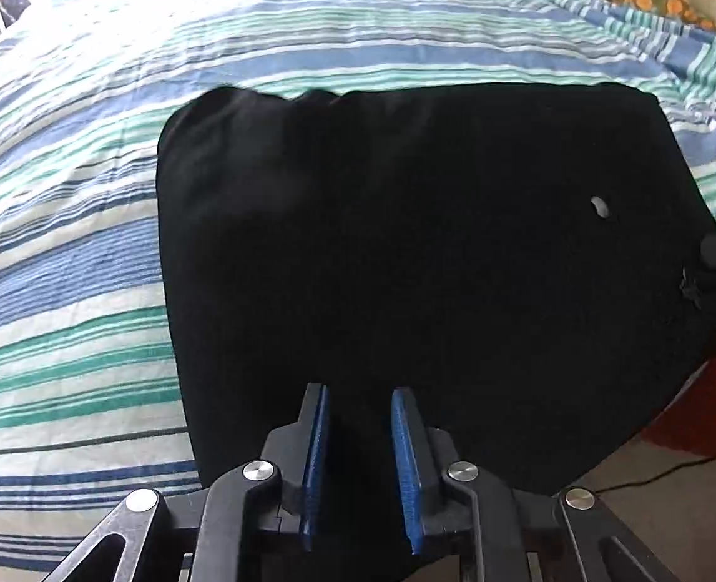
At what distance from the camera does the striped bed seen at [50, 236] appear? No need to be exact. Answer: It's roughly 19 cm from the lens.
Does the folded black pants seen at [424, 236] or pixel [294, 413] sit farther from the camera? Answer: The folded black pants seen at [424, 236] is further away.
Using depth, how far is the folded black pants seen at [424, 236] from the striped bed seen at [50, 236]? No need to be exact. Answer: They're about 23 cm apart.
Does pixel [350, 547] appear closer to the camera than pixel [531, 187] in this picture? Answer: Yes.
